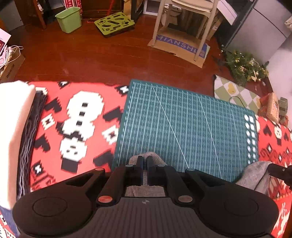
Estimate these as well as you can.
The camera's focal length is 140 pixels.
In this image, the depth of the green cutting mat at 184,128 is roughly 8.9 in.
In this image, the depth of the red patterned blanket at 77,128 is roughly 8.2 in.
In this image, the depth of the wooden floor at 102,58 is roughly 35.5 in.
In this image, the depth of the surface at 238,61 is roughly 34.2 in.
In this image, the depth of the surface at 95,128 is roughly 8.4 in.
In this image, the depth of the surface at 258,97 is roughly 36.3 in.
